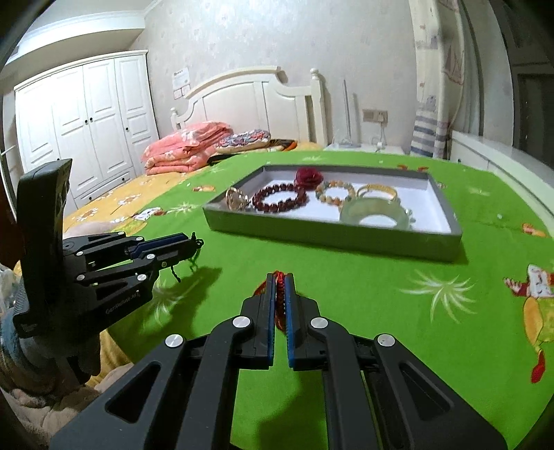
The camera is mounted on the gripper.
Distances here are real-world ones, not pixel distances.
What's the length of the vector from pixel (299,56) to pixel (455,157)?

~1222 mm

What's the length of the vector from pixel (322,82) to pixel (288,375)?

~1583 mm

What's the length of the vector from pixel (323,112) to pixel (139,205)?

~1300 mm

What's the camera's distance to pixel (455,157)?

632 mm or so.

In this picture, how far from the camera is pixel (139,205)?

963 mm, roughly.

What depth does the camera see pixel (322,82) at?

Approximately 1209 mm.

what is distance of pixel (288,375) to the camera

Pixel (288,375) sits about 110 mm away.

